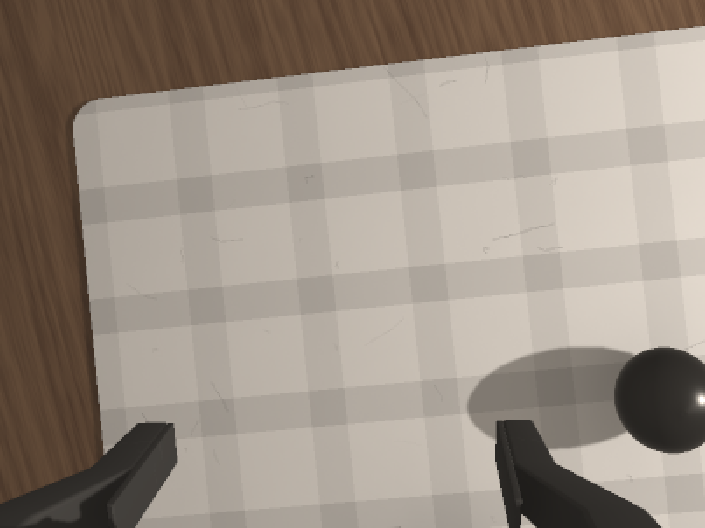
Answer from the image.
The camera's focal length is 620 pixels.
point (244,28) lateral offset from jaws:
left 5.0 centimeters
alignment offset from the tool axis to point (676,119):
right 11.8 centimeters, then up 7.1 centimeters
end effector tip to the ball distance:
11.2 centimeters
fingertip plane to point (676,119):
10.3 centimeters
